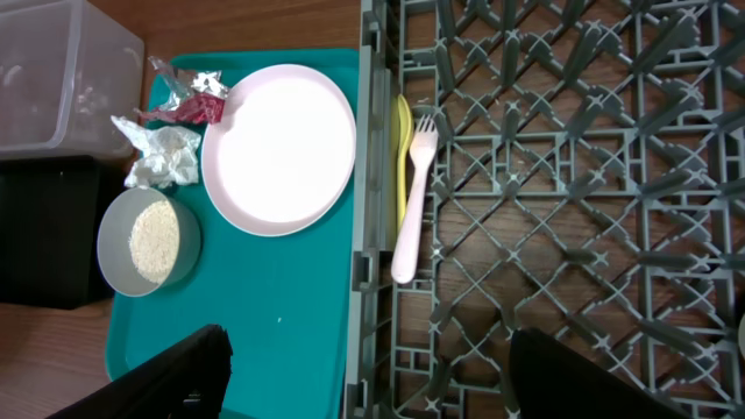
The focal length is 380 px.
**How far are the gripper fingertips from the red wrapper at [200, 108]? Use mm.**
399 mm.

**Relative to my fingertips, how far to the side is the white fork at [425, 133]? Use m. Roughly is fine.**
0.05 m right.

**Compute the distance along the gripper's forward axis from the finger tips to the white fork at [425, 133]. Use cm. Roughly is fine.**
27 cm.

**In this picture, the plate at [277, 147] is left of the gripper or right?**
Left.

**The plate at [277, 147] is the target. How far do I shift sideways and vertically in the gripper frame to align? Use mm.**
104 mm left, 42 mm down.

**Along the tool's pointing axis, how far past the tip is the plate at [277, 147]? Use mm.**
337 mm.

